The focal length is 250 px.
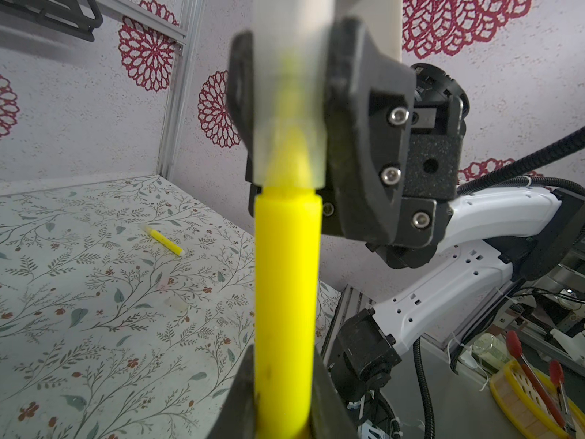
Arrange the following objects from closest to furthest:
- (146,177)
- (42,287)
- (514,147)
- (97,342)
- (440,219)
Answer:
(440,219) < (97,342) < (42,287) < (514,147) < (146,177)

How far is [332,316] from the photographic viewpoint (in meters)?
0.596

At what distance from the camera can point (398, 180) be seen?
0.098 metres

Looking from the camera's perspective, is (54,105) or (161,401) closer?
(161,401)

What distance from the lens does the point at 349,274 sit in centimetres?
72.7

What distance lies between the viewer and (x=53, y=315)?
35.3cm

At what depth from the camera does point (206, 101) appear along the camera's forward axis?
2.491 ft

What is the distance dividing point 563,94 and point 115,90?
0.981 meters

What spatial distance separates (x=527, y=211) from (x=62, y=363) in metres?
0.600

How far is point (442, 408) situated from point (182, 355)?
51.2 cm

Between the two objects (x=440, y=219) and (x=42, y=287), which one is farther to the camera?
(x=42, y=287)

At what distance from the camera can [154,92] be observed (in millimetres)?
727

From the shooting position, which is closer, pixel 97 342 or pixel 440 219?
pixel 440 219

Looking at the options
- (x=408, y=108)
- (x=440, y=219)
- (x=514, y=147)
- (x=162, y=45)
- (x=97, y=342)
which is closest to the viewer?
(x=408, y=108)

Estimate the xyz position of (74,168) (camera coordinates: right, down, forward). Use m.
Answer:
(-0.580, -0.128, 0.632)

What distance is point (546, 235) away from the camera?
1.024ft

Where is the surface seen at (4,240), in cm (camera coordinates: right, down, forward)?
(-51.2, 3.5, 41.6)

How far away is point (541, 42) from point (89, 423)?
0.873 m

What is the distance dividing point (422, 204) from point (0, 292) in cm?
55.6

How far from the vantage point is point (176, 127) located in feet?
2.682

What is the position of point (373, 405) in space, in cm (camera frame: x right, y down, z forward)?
(14.4, 31.1, 44.7)

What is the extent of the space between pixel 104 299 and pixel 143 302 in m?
0.059

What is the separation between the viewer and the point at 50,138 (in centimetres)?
55.8
